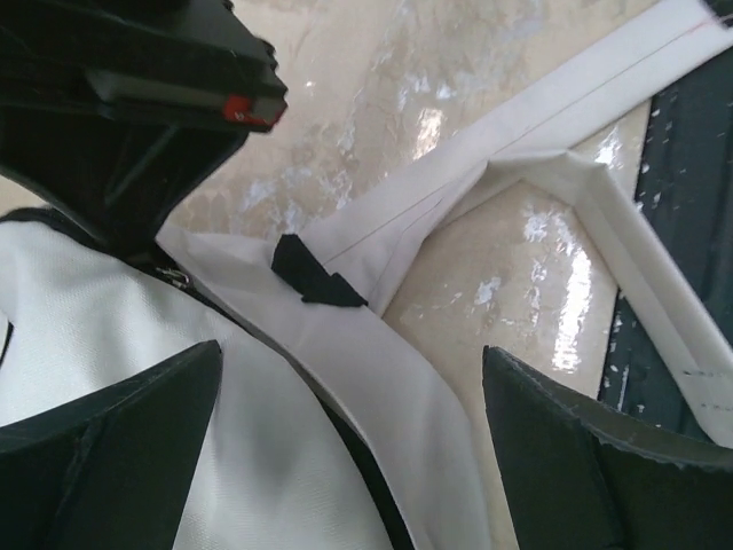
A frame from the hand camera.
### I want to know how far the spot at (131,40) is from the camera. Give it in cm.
8.2 cm

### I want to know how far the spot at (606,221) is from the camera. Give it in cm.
24.1 cm

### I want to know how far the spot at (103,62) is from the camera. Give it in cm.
8.1 cm

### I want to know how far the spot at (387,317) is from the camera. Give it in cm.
28.3 cm

